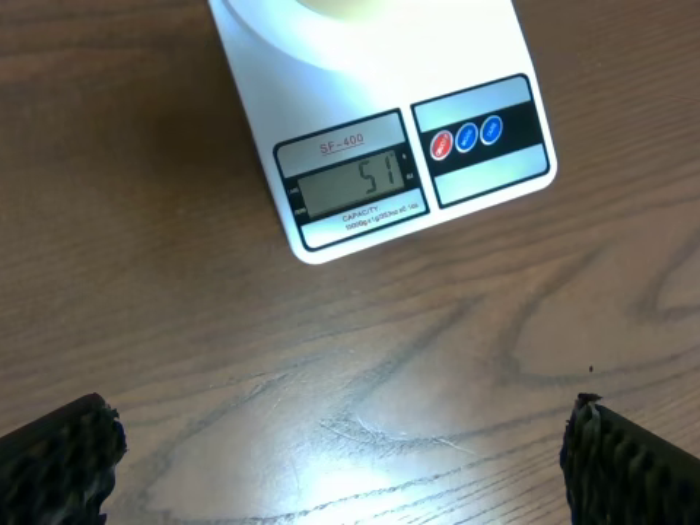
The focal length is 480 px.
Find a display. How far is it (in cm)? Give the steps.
Position in the image: (365, 180)
Opposite edges: (304, 199), (399, 168)
Span in the image = sqrt((399 - 304)^2 + (199 - 168)^2) = 100 px
Actual span: about 5.0 cm
Distance = focal length * actual span / span in the image = 480 * 5.0 / 100 = 24.0 cm
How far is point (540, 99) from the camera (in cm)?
25.2
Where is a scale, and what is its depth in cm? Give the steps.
Position in the image: (388, 86)
Opposite edges: (254, 135), (526, 47)
Span in the image = sqrt((526 - 254)^2 + (135 - 47)^2) = 286 px
Actual span: about 15.1 cm
Distance = focal length * actual span / span in the image = 480 * 15.1 / 286 = 25.3 cm
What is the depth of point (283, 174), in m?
0.230
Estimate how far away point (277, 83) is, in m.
0.228
